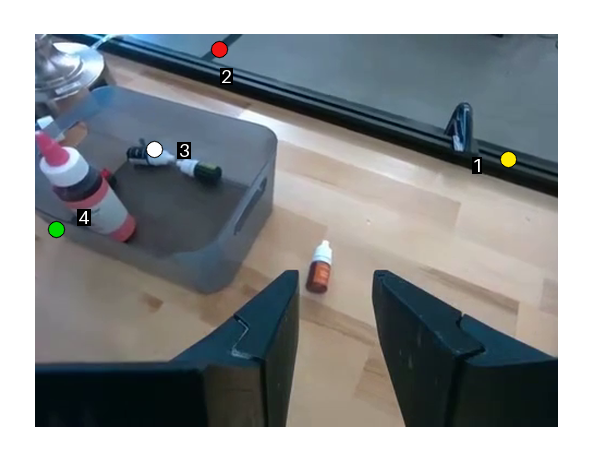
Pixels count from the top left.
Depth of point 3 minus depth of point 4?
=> 5.0 centimetres
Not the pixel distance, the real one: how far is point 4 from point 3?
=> 12.1 centimetres
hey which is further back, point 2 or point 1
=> point 2
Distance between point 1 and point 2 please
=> 211.3 centimetres
